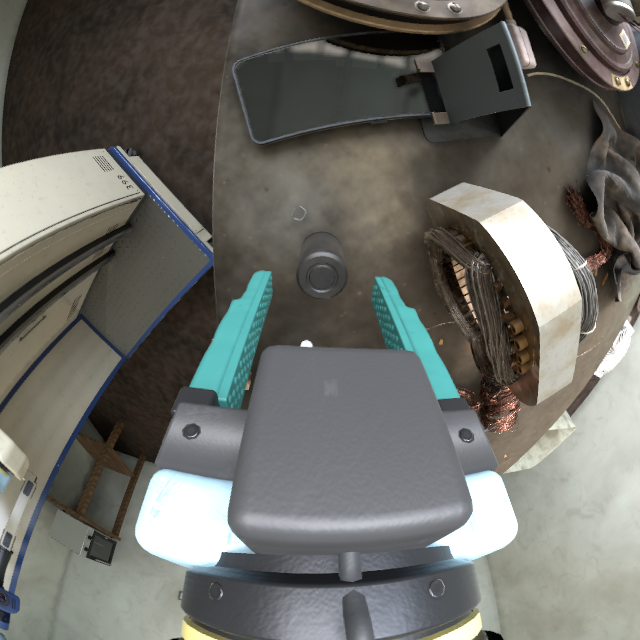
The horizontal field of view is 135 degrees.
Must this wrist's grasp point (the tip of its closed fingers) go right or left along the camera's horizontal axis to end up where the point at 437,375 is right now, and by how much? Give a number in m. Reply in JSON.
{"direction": "right", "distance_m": 0.041}

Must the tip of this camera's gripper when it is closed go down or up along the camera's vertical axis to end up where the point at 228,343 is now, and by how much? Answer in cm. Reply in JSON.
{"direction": "down", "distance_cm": 3.0}

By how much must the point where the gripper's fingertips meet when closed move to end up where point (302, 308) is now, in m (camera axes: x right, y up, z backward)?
(-0.018, -0.010, -0.090)

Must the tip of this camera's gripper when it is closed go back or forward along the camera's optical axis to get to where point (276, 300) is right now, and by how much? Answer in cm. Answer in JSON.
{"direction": "forward", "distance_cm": 8.5}

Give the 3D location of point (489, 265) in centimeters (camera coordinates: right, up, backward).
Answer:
(8.7, 2.8, -11.9)

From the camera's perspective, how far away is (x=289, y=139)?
0.574 ft

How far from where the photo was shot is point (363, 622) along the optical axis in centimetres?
1.7

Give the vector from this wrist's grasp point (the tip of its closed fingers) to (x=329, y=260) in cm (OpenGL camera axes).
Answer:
(0.4, 1.7, -0.5)

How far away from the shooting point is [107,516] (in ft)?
4.76

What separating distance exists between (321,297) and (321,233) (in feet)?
0.19

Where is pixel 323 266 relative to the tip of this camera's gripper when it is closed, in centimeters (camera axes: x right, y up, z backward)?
(0.1, 1.4, -0.8)

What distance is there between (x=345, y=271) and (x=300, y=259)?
3.2cm

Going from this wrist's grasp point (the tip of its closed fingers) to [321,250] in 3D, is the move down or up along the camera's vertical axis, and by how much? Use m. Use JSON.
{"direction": "up", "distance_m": 0.024}

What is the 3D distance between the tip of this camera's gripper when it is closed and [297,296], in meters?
0.09

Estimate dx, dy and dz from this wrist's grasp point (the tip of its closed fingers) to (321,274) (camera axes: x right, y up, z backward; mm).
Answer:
(-1, 9, -11)

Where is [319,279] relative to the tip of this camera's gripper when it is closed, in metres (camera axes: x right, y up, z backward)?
(-0.002, 0.006, -0.013)

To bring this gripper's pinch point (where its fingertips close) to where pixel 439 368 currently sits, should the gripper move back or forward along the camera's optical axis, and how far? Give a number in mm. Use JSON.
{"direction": "back", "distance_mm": 73}

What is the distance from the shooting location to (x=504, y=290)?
4.58 inches

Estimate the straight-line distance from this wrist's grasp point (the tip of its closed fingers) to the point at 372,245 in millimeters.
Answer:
82

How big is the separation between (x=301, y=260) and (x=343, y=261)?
0.03m
